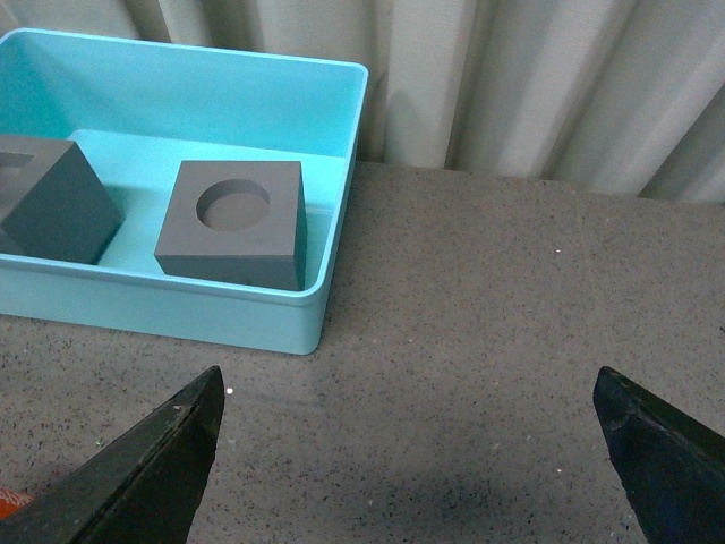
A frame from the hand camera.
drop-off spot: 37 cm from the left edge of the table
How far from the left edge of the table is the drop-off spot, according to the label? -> 37 cm
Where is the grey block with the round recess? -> in the light blue bin
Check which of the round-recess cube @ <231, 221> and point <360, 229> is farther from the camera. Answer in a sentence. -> I'd go with point <360, 229>.
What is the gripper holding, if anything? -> nothing
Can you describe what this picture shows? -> Two dark gripper fingers are open over a speckled brown-grey surface, with a light blue bin holding two grey blocks at the upper left, a pale curtain behind and a bit of something orange at the lower left edge.
